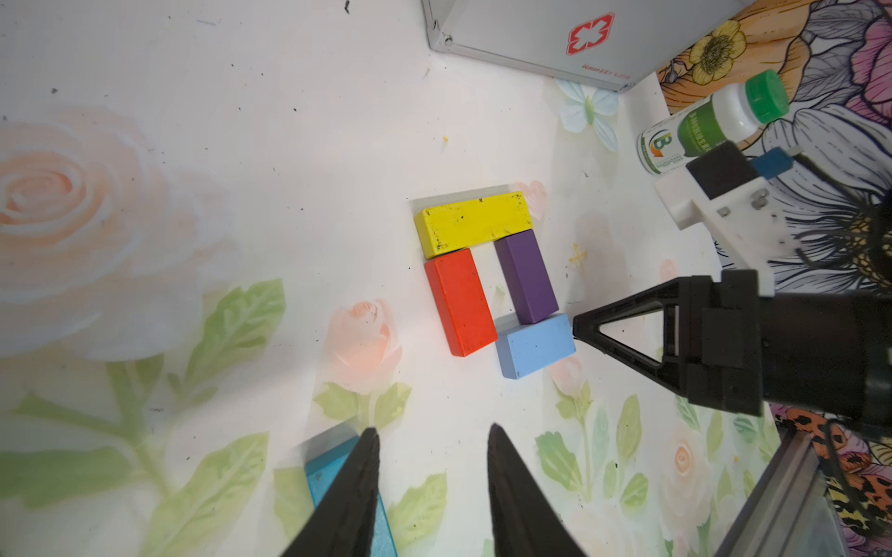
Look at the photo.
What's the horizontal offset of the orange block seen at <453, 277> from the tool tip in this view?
1.1 cm to the right

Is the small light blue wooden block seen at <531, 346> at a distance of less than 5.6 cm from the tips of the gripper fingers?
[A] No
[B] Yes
A

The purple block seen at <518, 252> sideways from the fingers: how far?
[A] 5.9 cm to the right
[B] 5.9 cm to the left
A

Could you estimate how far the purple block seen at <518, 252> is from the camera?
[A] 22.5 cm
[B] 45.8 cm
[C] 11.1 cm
A

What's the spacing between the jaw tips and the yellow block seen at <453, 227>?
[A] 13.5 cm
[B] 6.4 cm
A

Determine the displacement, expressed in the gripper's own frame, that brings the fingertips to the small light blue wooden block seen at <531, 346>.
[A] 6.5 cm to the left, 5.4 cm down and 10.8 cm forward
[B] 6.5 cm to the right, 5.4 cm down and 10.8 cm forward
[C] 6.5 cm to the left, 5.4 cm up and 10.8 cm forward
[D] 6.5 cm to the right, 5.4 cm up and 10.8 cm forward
B

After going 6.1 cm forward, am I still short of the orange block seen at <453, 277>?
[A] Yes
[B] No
A

